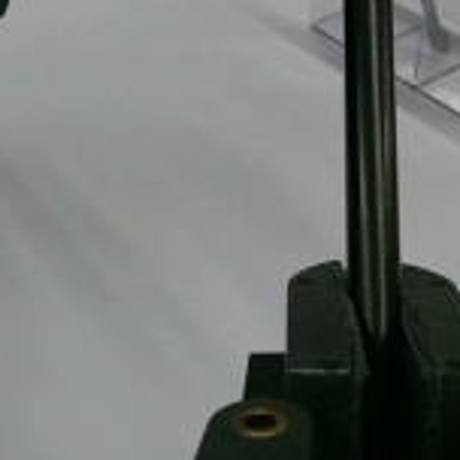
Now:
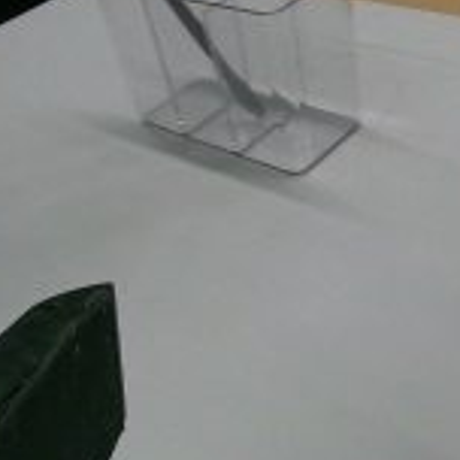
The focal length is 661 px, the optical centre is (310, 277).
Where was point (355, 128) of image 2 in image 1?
out of view
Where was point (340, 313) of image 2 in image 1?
out of view
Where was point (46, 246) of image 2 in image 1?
[198, 135]
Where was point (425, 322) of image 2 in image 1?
out of view
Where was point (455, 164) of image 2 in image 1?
out of view
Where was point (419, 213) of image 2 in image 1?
out of view
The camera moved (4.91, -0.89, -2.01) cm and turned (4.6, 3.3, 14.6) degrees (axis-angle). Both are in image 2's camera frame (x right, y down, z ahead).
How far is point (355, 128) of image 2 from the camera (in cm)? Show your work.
Match in image 1: out of view, so can't triangulate
Depth ≈ 35.9 cm
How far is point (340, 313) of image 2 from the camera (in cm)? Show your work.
Match in image 1: out of view, so can't triangulate
Depth ≈ 26.7 cm
